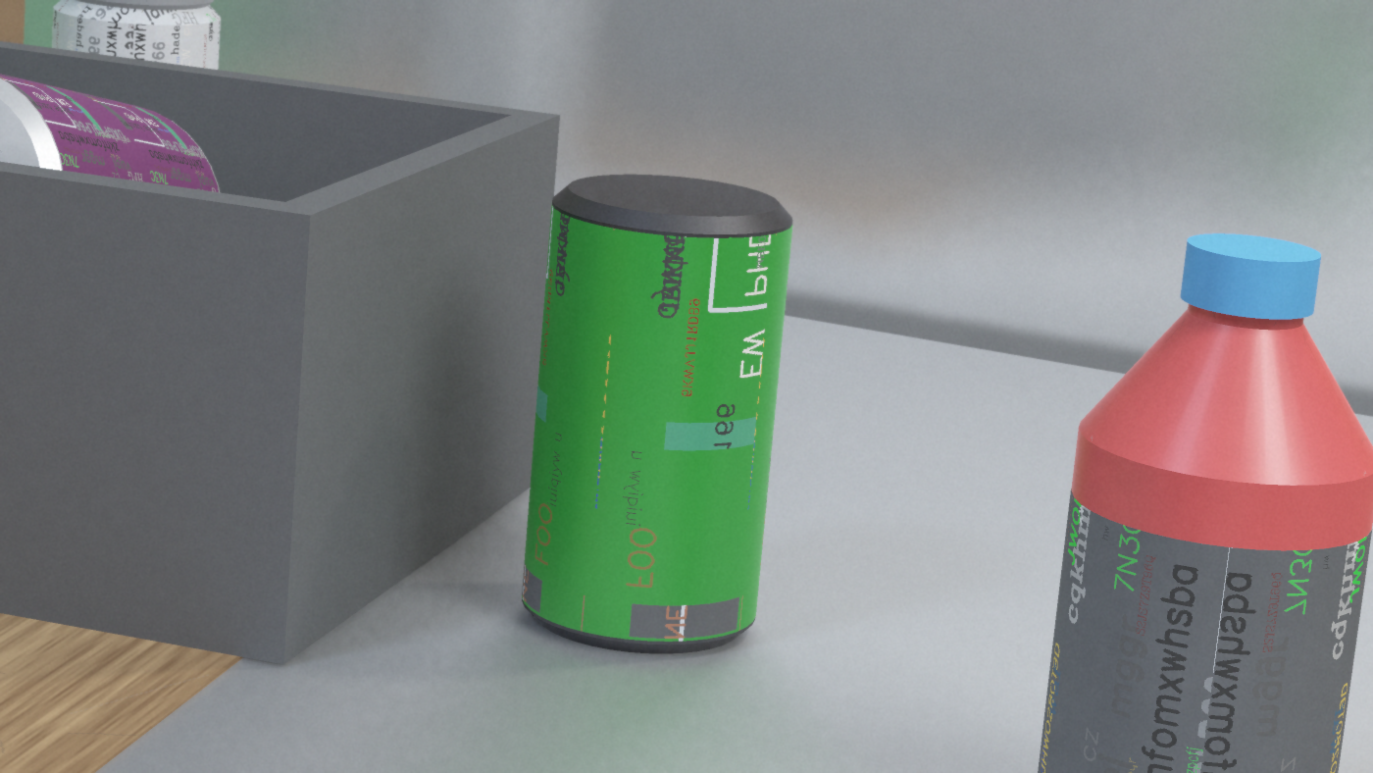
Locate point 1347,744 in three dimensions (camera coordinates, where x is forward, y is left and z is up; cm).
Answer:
(86.9, -17.6, -9.5)

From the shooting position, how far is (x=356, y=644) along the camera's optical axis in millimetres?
879

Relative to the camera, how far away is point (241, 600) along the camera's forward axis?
855 millimetres

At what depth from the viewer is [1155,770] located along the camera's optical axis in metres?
0.730

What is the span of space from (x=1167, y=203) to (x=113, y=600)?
0.552m

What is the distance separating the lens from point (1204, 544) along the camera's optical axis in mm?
716

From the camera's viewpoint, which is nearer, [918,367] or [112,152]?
[112,152]

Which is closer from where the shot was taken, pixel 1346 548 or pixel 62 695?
pixel 1346 548

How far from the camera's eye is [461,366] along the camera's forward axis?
0.959 metres

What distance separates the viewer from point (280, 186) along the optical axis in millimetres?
1034

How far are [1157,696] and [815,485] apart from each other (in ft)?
1.172

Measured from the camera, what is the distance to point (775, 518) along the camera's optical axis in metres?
1.034

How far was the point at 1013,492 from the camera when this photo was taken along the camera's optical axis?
108.8cm

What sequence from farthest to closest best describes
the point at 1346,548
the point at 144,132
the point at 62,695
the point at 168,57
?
the point at 168,57, the point at 144,132, the point at 62,695, the point at 1346,548

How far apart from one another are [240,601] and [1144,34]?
0.546 metres

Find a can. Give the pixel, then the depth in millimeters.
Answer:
(655, 411), 872 millimeters

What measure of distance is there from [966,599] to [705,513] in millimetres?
118

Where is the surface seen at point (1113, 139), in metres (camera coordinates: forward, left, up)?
(1.285, -0.168, 0.097)
